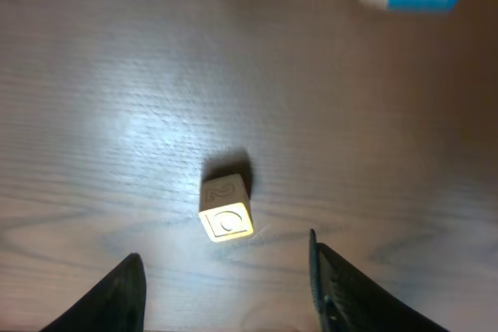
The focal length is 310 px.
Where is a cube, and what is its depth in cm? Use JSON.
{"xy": [225, 210], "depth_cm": 19.2}
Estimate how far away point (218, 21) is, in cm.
16.0
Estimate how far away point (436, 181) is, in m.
0.222
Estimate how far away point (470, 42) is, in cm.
16.7
